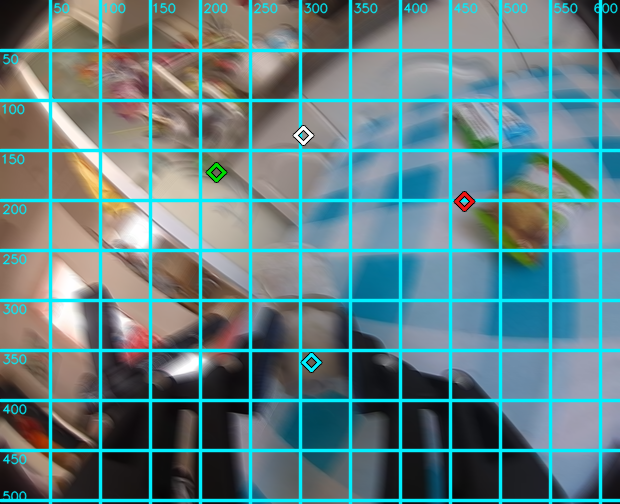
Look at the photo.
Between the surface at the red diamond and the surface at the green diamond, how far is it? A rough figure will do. ~81 cm
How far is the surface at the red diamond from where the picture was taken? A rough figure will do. ~16 cm
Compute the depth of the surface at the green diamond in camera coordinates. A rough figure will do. ~77 cm
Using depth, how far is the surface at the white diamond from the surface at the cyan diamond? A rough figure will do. ~52 cm
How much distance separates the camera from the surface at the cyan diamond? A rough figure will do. ~10 cm
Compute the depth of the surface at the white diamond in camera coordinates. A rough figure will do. ~50 cm
